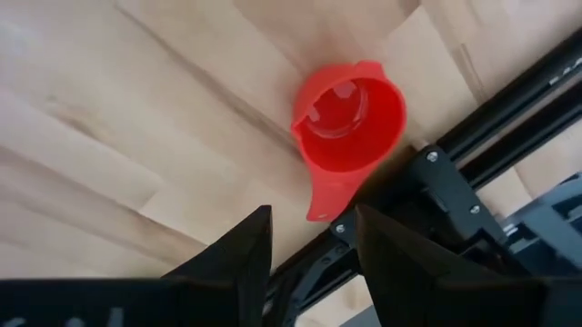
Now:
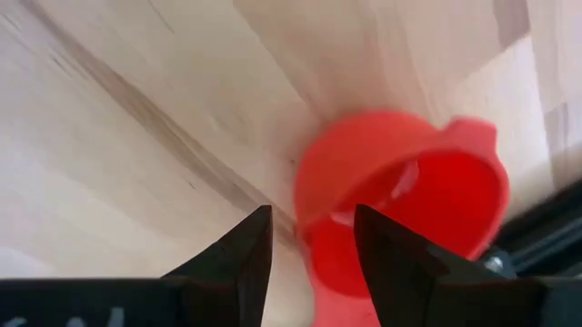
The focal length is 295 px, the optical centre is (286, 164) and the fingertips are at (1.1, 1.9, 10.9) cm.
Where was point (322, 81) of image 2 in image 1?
[297, 50]
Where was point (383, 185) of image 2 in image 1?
[346, 110]
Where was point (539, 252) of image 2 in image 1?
[470, 147]
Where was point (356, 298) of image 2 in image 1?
[341, 172]
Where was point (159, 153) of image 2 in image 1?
[218, 104]
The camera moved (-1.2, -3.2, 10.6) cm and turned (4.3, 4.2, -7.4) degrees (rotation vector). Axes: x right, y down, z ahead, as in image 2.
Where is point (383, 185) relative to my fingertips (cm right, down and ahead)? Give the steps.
In image 1: (346, 110)
Lens distortion: small
With the camera's turn undone = (346, 110) rotated by (-4.3, -4.2, 7.4) degrees = (328, 140)
Shift in x = 328 - 383 = -55 px
Pixels from centre = 328 - 286 = 42 px
Depth = (focal length · move right - pixels from centre · move ahead) / shift = (295 · (-1.2) - 42 · 10.6) / (-55) = (-354 - 445.2) / (-55) = -799.2 / (-55) = 14.5 cm
Right of the camera = (x - centre x) · depth / focal length = (383 - 286) · 14.5 / 295 = 4.8 cm
Down from the camera = (y - centre y) · depth / focal length = (185 - 164) · 14.5 / 295 = 1.0 cm
Offset = (right, down, depth) - fingertips = (4.8, 1.0, 14.5) - (1.1, 1.9, 10.9) = (3.7, -0.9, 3.6) cm
Between the fingers? no
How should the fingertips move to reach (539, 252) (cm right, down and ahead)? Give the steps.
In image 1: (470, 147)
Lens distortion: small
With the camera's turn undone = (470, 147) rotated by (-4.3, -4.2, 7.4) degrees = (441, 191)
Shift in x = 441 - 539 = -98 px
Pixels from centre = 441 - 286 = 155 px
Depth = (focal length · move right - pixels from centre · move ahead) / shift = (295 · (-1.2) - 155 · 10.6) / (-98) = (-354 - 1643) / (-98) = -1997 / (-98) = 20.4 cm
Right of the camera ≈ 17.8 cm
Down from the camera ≈ 6.2 cm
Offset = (right, down, depth) - fingertips = (17.8, 6.2, 20.4) - (1.1, 1.9, 10.9) = (16.7, 4.3, 9.5) cm
Between the fingers? no
